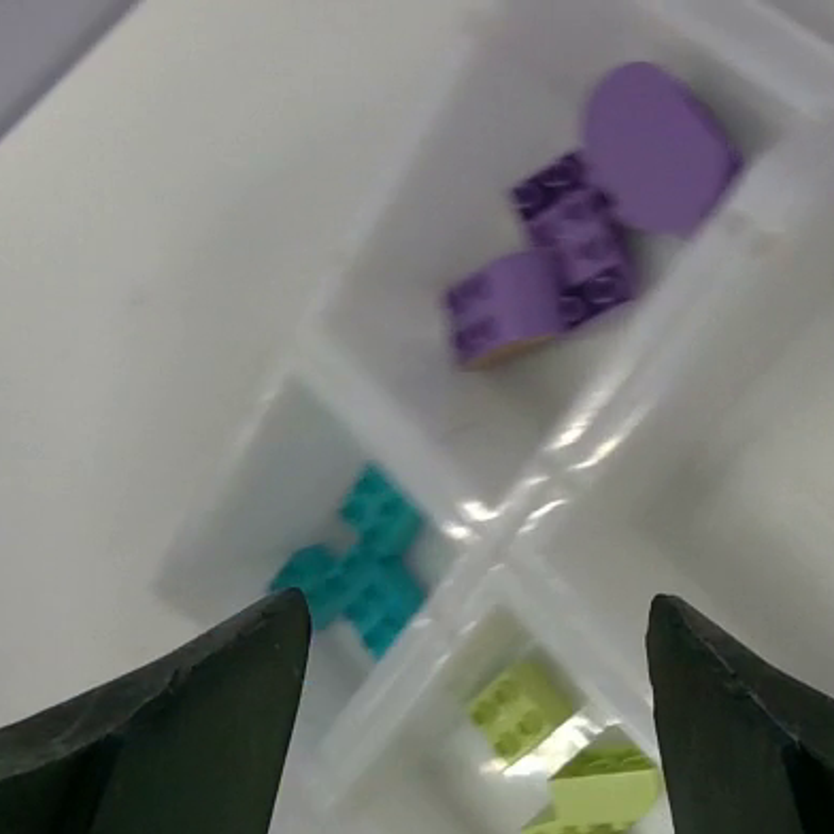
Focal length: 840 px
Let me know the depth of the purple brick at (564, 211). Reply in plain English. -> The range from the camera to the purple brick at (564, 211) is 307 mm.
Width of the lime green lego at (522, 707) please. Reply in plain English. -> To grasp the lime green lego at (522, 707), the gripper must open about 37 mm.
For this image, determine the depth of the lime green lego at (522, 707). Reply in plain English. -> The lime green lego at (522, 707) lies at roughly 341 mm from the camera.
